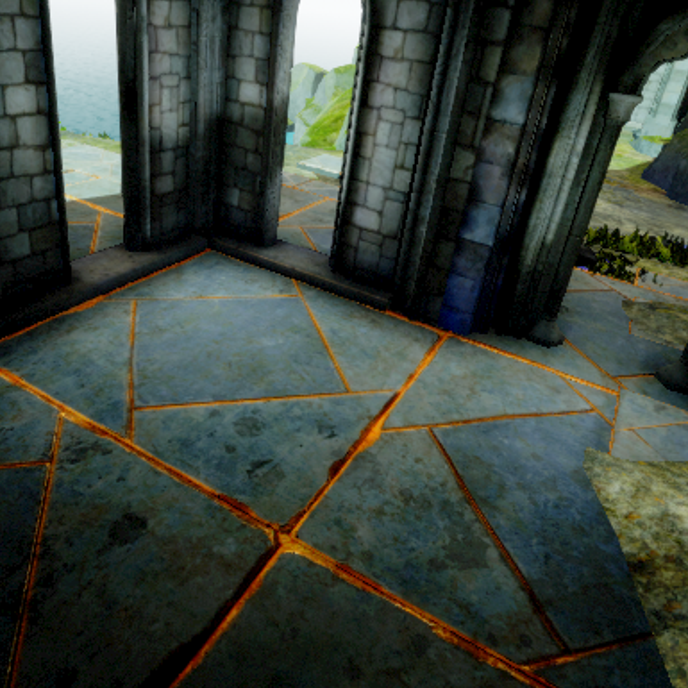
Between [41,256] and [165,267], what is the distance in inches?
51.9

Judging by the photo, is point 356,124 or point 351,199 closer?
point 356,124

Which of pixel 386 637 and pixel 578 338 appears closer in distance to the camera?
pixel 386 637

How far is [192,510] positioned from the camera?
3.21 meters

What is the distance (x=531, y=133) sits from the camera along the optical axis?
4443mm

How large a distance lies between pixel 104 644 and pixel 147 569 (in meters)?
0.38

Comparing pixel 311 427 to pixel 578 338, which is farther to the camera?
pixel 578 338

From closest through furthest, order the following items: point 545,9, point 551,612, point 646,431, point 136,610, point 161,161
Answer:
point 136,610
point 551,612
point 545,9
point 646,431
point 161,161

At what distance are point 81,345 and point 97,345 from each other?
0.12 meters

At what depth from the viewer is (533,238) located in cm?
492

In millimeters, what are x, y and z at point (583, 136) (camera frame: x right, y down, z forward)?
(1867, -1632, 4423)

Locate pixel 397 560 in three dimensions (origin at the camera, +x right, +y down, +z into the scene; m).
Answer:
(0.27, 1.12, 3.15)

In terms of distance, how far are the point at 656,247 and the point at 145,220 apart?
6.74 meters

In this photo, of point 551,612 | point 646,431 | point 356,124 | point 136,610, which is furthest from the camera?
point 356,124

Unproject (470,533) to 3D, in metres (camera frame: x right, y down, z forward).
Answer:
(0.70, 1.05, 3.37)

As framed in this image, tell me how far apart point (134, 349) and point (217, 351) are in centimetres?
63

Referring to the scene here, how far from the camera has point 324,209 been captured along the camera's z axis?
7.83 meters

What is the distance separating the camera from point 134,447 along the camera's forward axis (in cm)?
353

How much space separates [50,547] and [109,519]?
30 cm

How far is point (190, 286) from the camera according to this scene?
5384 millimetres

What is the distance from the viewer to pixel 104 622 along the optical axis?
2.63m

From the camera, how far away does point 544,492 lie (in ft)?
12.3

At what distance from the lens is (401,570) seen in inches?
122
